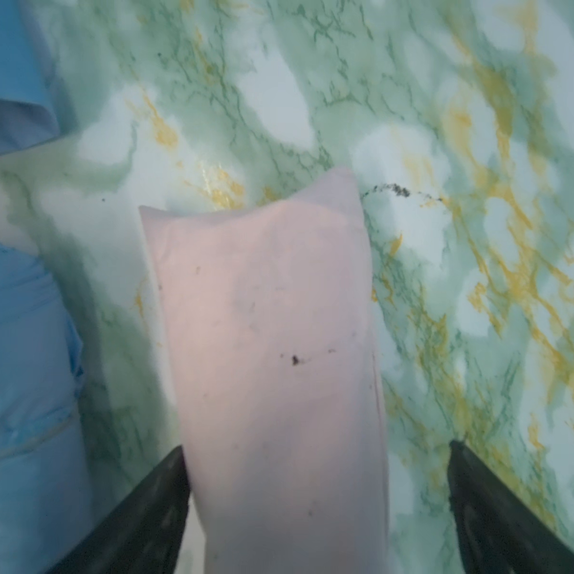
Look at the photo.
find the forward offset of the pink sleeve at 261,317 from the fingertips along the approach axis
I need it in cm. That'd be 0.6 cm.
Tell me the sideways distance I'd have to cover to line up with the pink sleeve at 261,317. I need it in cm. About 1.3 cm to the left, I think.
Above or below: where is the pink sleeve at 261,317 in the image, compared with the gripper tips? In the image, the pink sleeve at 261,317 is above the gripper tips.
